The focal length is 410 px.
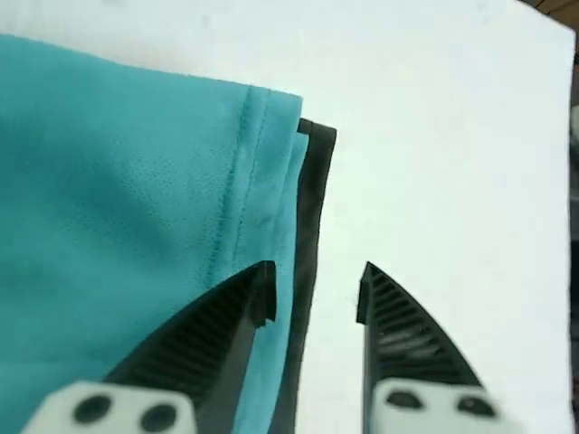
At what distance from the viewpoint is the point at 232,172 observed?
0.475ft

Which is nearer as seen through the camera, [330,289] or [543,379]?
[330,289]

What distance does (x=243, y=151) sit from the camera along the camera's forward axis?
0.479 ft

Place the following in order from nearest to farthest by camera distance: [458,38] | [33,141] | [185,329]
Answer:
[185,329] < [33,141] < [458,38]

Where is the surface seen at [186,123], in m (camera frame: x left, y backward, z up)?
(0.039, -0.142, 0.033)

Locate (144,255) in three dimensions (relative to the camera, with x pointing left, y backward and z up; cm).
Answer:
(5.2, -13.8, -1.3)

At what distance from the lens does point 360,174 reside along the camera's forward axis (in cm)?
24.2

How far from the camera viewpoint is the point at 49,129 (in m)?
0.13

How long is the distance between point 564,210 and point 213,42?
0.939ft

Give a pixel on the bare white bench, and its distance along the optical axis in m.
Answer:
(452, 136), 0.276 m

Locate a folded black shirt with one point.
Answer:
(317, 181)

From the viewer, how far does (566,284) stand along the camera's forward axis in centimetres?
31.3

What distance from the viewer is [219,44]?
0.21m

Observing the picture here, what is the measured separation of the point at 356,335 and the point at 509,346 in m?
0.12

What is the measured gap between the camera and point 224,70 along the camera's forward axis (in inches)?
8.34

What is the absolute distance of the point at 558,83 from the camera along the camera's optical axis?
1.084 feet

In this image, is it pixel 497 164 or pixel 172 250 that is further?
pixel 497 164

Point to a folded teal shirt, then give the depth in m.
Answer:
(118, 208), 0.135 m

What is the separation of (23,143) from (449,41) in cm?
26.3

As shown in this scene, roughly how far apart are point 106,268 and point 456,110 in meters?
0.24
